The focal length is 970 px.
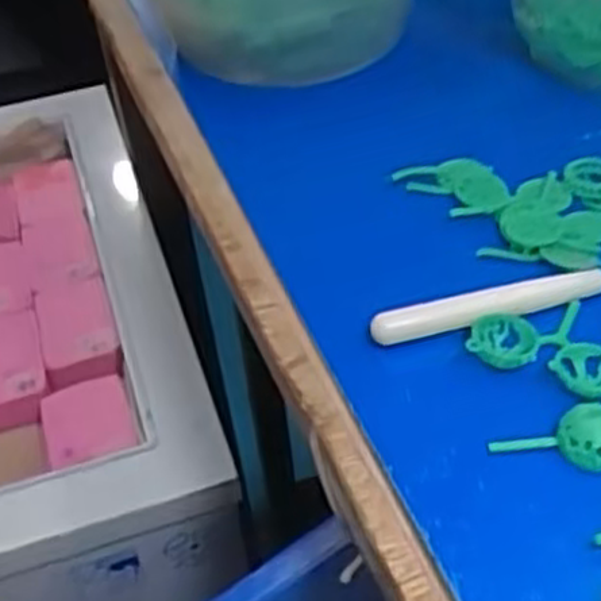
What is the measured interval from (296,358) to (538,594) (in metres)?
0.11

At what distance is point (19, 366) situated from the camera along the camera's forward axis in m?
0.57

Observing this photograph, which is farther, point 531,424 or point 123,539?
point 123,539

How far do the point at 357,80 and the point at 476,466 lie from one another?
23.2 cm

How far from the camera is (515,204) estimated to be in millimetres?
360

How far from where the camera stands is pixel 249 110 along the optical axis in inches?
18.06

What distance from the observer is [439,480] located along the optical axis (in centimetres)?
28.1

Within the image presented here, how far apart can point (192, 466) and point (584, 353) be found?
24.0cm

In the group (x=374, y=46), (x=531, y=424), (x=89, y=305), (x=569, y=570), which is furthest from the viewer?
(x=89, y=305)

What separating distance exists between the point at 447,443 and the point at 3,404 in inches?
13.30

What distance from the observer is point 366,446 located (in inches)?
11.64

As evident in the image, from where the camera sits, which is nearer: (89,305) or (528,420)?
(528,420)

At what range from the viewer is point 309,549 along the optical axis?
0.34 m

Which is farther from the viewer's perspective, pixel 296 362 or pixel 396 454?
pixel 296 362

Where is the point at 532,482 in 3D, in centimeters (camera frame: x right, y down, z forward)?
(6.6, 5.2, 27.7)

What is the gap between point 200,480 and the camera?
1.572 ft

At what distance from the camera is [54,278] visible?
620 mm

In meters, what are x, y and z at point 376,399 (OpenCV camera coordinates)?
(0.024, 0.031, 0.307)

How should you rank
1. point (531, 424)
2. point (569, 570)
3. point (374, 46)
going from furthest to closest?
point (374, 46) > point (531, 424) > point (569, 570)

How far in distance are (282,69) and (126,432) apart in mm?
231

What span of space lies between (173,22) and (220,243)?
0.472 ft

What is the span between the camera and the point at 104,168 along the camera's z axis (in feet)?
2.53

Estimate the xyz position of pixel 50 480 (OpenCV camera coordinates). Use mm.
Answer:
(-123, 88, 485)
